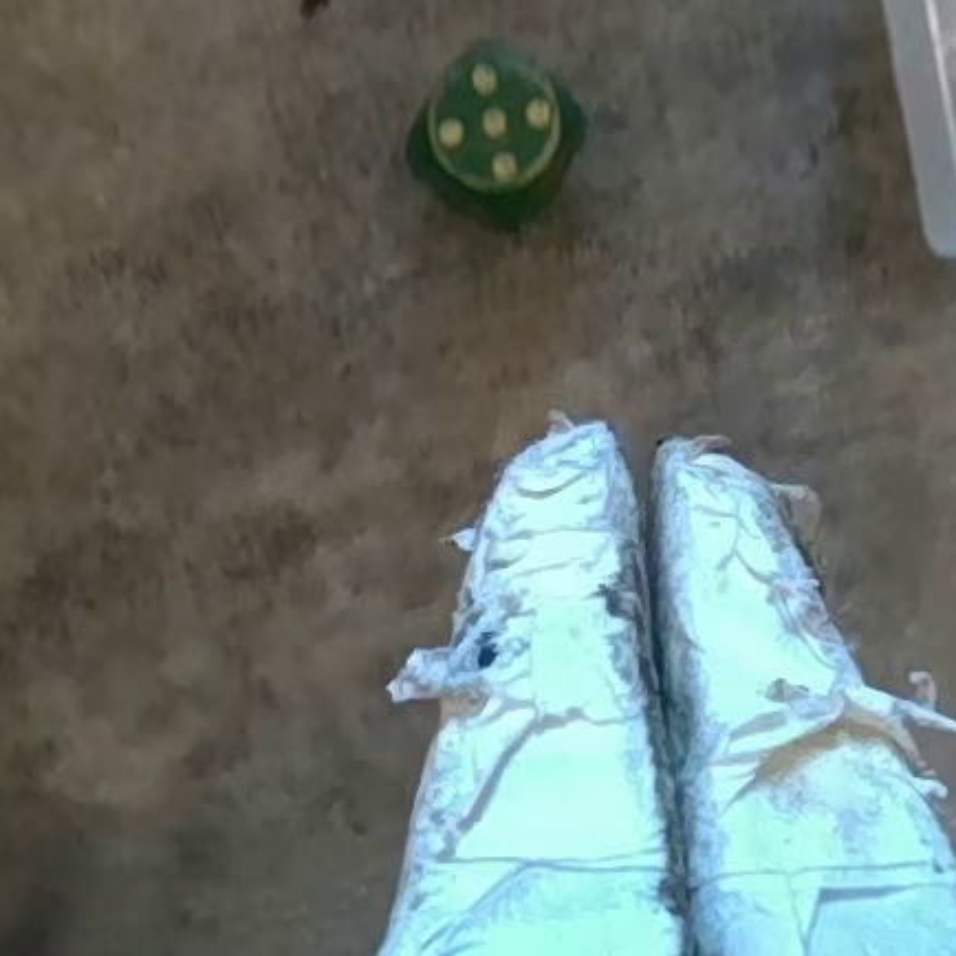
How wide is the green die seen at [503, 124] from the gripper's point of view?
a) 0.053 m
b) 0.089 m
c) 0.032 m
a
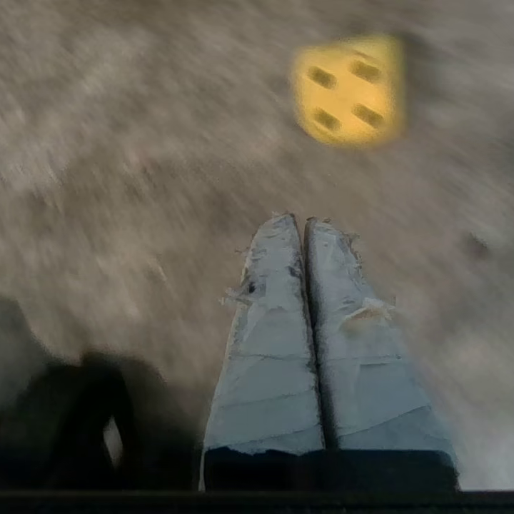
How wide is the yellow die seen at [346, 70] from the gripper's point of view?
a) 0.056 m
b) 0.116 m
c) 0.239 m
a
